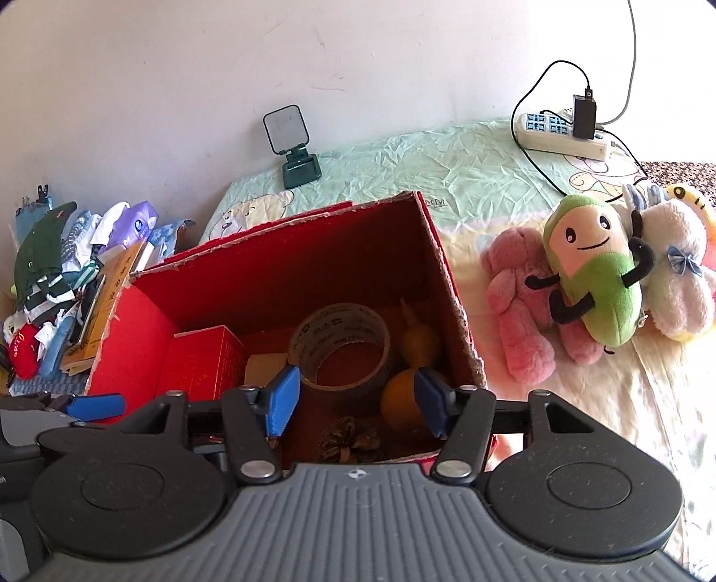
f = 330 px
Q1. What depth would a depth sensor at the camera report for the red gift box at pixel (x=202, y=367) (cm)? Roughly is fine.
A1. The camera is 29 cm from the red gift box at pixel (x=202, y=367).

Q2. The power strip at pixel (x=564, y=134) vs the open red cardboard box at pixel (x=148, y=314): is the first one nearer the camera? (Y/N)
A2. N

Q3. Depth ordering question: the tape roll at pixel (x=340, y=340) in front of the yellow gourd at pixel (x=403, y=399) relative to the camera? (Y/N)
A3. N

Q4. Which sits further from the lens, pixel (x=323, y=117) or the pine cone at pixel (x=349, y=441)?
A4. Pixel (x=323, y=117), I'd say.

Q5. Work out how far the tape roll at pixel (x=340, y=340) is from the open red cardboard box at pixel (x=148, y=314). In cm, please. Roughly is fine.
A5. I'd say 20 cm.

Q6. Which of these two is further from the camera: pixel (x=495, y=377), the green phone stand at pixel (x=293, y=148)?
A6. The green phone stand at pixel (x=293, y=148) is further away.

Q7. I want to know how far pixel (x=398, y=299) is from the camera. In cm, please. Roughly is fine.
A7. Approximately 32 cm.

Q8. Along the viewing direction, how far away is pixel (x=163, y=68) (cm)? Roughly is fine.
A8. Roughly 44 cm.

